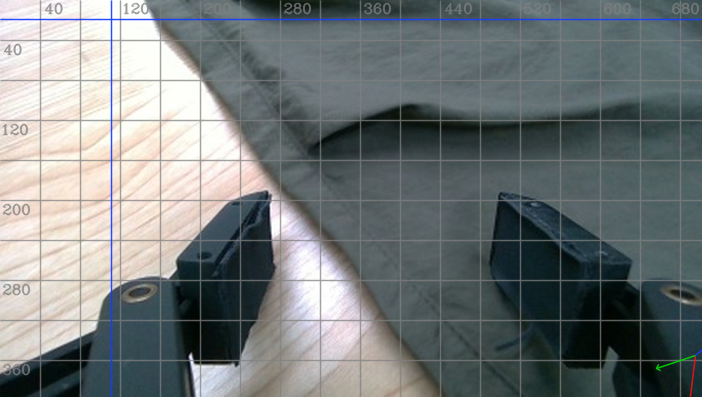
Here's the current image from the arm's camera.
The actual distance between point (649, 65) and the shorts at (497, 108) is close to 3.2 in.
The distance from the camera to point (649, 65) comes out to 5.7 in.
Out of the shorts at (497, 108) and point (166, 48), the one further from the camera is point (166, 48).
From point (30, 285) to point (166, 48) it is 4.1 in.
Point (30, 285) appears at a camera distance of 4.0 in.
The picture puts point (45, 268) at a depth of 4.1 in.
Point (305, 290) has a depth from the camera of 4.1 in.
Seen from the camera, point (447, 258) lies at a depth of 3.7 in.
